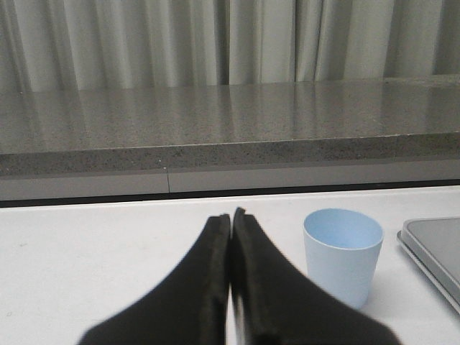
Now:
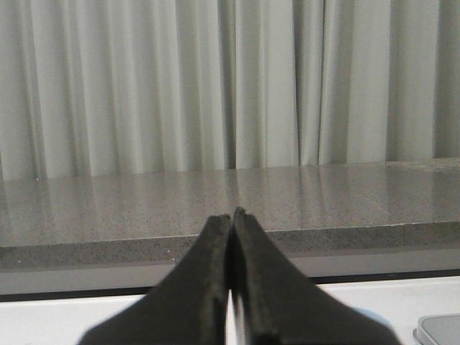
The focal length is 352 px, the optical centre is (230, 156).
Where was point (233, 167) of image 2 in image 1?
[226, 83]
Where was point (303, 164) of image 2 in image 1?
[299, 80]
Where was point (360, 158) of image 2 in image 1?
[358, 75]
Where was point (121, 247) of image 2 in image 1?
[111, 156]
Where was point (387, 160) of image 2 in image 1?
[385, 76]
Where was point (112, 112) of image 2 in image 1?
[95, 20]
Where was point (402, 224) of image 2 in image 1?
[396, 135]
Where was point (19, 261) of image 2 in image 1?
[7, 169]
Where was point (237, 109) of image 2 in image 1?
[231, 18]
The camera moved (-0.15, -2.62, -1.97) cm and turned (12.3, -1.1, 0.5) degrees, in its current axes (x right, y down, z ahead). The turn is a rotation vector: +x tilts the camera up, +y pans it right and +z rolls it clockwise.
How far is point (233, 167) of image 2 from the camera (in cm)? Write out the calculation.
In image 1: (226, 83)
Lens distortion: small
With the camera's turn undone = (226, 83) rotated by (-12.3, 1.1, -0.5) degrees = (232, 160)
Parallax in y = 160 - 167 = -7 px, too small to triangulate
Estimated depth ≈ 123.0 cm
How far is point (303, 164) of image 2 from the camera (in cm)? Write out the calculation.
In image 1: (299, 80)
Lens distortion: small
With the camera's turn undone = (299, 80) rotated by (-12.3, 1.1, -0.5) degrees = (304, 156)
Parallax in y = 156 - 164 = -8 px, too small to triangulate
Estimated depth ≈ 121.4 cm
